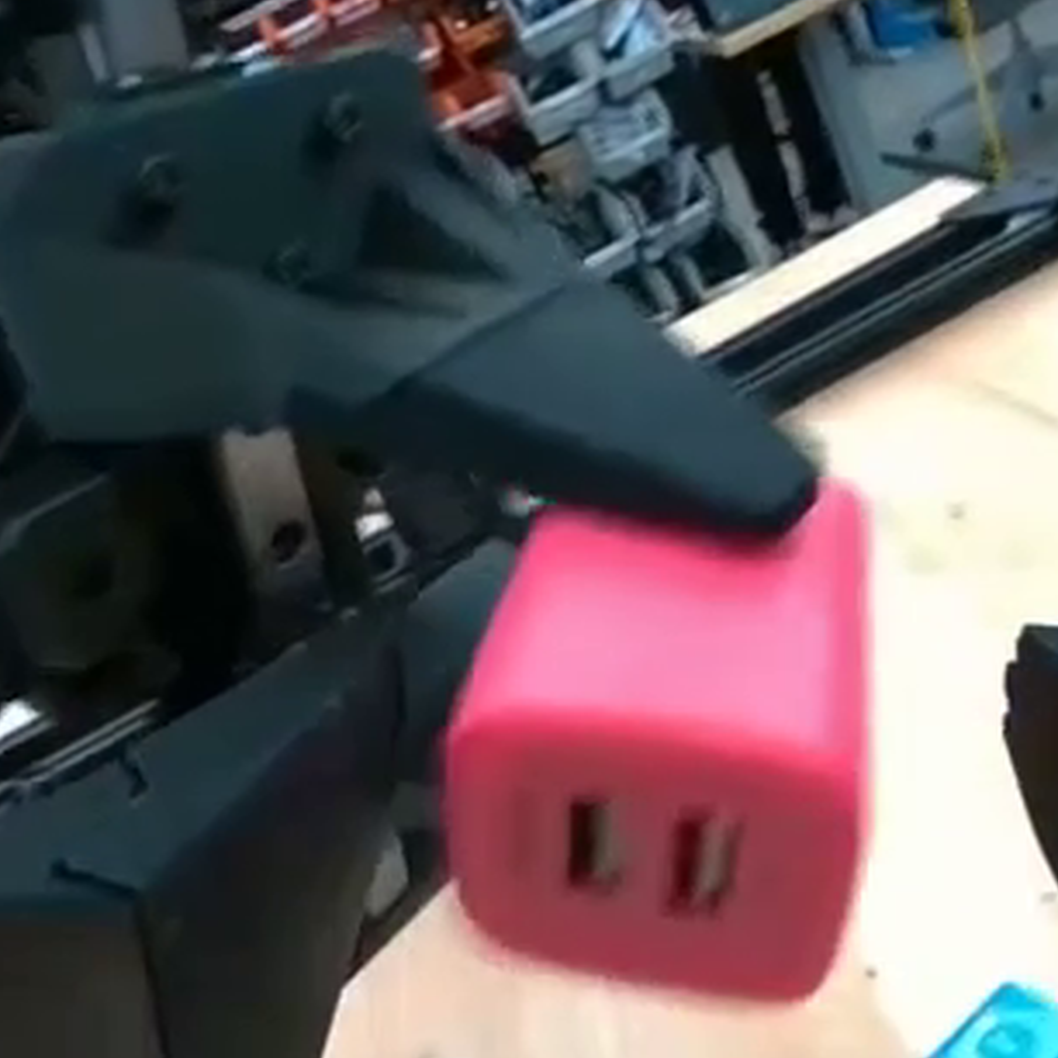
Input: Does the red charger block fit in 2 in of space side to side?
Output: yes
